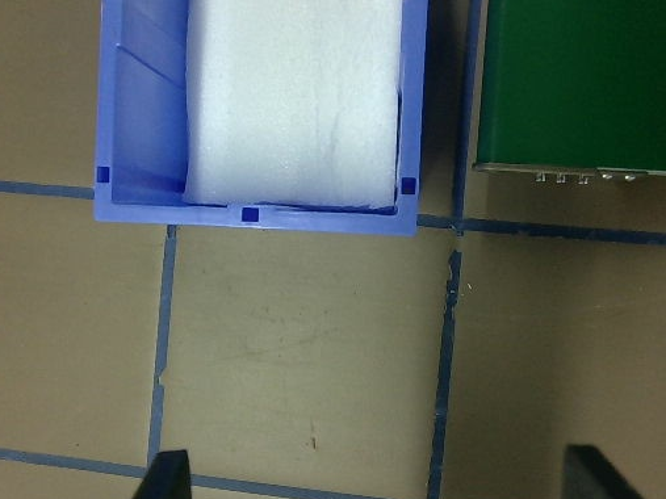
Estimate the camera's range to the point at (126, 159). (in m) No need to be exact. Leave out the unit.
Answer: 0.39
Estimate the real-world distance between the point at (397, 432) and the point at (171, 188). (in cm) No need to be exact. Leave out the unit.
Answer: 27
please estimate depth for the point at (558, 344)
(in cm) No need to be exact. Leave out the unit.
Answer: 49
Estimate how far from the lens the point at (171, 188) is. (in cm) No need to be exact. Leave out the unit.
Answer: 47
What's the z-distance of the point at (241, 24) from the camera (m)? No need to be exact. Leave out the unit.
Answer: 0.47
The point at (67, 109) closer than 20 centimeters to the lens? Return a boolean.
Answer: false
